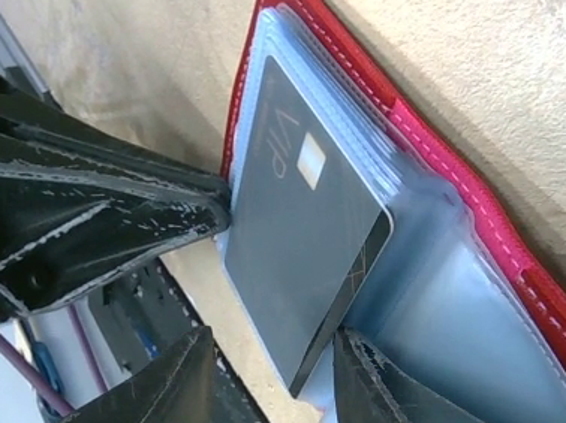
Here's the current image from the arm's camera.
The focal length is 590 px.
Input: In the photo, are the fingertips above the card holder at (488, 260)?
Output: No.
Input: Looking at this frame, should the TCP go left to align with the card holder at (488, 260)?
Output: no
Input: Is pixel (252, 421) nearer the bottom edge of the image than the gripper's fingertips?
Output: Yes.
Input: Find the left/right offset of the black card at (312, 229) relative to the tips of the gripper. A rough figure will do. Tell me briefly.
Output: Looks like 0.01 metres to the right.
